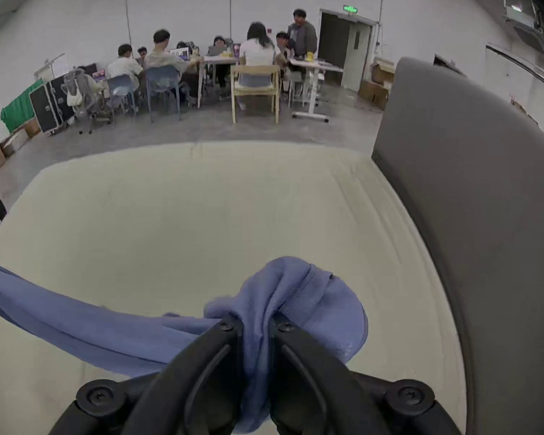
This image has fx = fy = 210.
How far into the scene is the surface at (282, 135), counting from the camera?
About 211.3 centimetres.
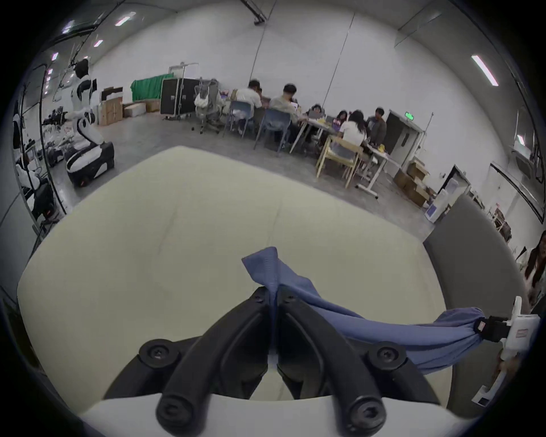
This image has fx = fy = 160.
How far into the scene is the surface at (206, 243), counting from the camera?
About 47.2 centimetres.
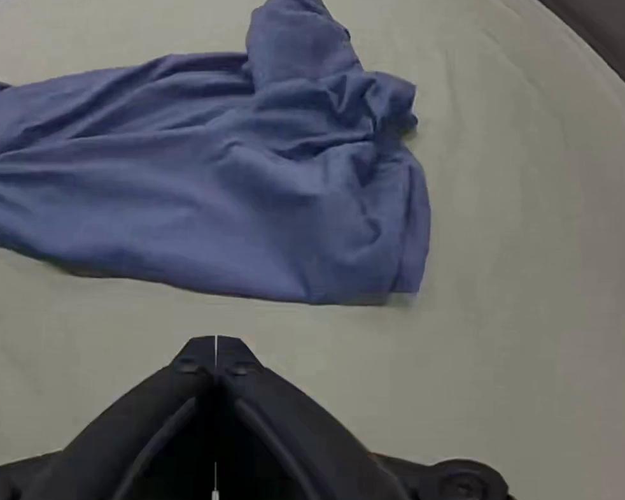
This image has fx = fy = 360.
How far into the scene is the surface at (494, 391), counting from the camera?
About 21.1 centimetres.
